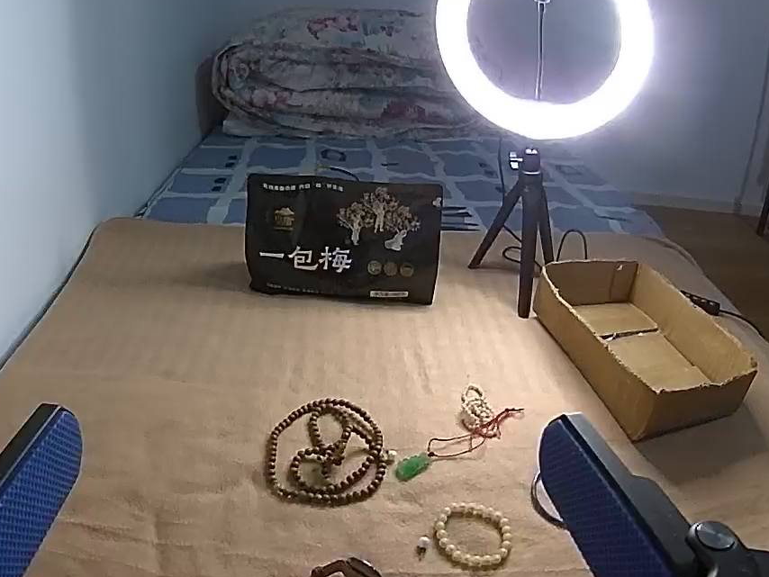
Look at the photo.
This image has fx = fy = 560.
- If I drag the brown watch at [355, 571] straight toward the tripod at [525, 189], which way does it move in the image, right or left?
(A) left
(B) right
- (B)
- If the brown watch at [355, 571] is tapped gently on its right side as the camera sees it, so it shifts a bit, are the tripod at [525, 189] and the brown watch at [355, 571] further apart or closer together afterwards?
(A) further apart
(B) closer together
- (A)
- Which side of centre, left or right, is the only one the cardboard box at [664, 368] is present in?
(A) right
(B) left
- (A)
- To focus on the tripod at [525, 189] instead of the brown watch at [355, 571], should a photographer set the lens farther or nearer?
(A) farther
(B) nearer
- (A)
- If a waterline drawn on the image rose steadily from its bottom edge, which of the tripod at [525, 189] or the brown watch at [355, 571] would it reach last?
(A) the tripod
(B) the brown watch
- (A)
